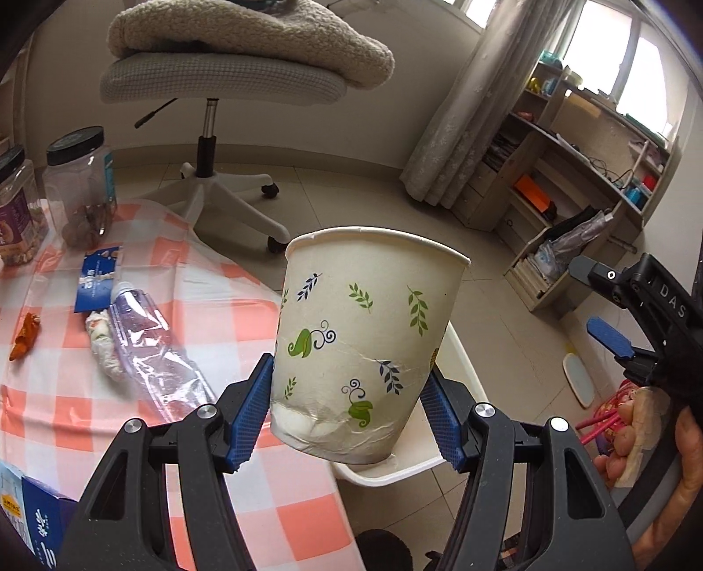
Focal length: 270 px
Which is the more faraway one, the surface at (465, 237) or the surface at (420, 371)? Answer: surface at (465, 237)
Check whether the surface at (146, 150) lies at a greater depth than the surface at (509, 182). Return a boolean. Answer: false
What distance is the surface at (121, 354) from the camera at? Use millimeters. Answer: 169
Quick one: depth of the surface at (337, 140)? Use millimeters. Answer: 1158
